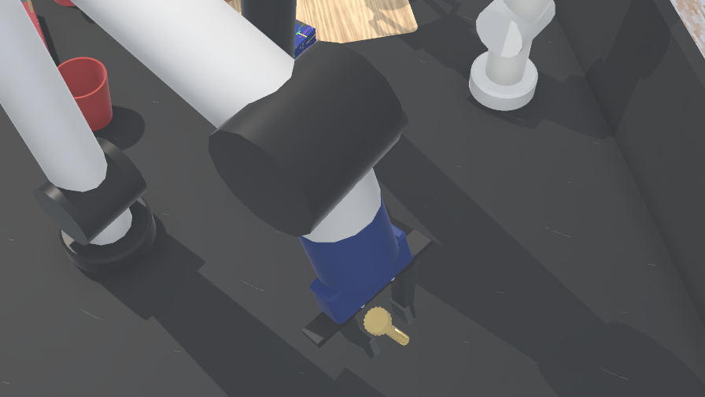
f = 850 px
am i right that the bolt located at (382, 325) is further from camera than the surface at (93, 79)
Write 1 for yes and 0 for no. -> 0
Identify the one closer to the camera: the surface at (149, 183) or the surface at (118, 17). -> The surface at (118, 17).
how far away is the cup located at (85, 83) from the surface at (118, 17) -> 70.5 cm.
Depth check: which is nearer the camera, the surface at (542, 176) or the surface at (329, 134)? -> The surface at (329, 134).
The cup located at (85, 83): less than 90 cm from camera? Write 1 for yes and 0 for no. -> 0
